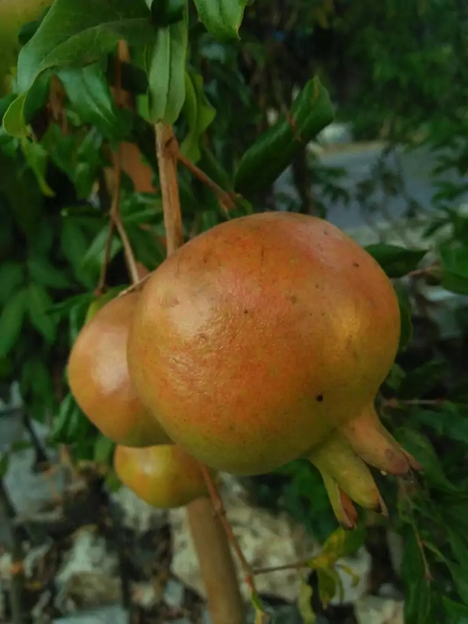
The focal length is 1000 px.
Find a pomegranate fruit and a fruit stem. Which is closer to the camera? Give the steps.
Pomegranate fruit: pixel (272, 352), depth: about 27.5 cm
Fruit stem: pixel (170, 186), depth: about 31.5 cm
Compare the depths: 27.5 < 31.5
Answer: pomegranate fruit
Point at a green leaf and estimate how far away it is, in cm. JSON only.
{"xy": [285, 139], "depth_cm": 37.5}
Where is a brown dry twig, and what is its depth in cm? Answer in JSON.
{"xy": [228, 526], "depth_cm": 38.5}
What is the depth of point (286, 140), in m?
0.375
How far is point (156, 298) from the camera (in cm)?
29.1
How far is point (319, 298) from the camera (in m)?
0.279
